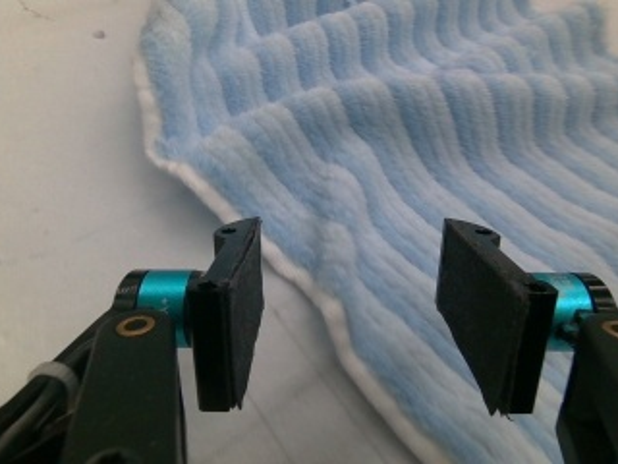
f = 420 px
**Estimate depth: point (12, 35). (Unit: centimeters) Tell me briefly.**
In this image, the depth of point (12, 35) is roughly 20.0 cm.

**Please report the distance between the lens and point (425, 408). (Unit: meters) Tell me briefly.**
Point (425, 408) appears at a camera distance of 0.116 m.

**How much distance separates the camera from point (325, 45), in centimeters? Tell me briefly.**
Point (325, 45) appears at a camera distance of 18.1 cm.

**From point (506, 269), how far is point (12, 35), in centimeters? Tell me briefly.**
The direct distance between point (506, 269) and point (12, 35) works out to 23.9 cm.

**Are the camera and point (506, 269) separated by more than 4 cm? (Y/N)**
Y

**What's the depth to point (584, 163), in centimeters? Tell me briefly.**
The camera sees point (584, 163) at a depth of 18.5 cm.

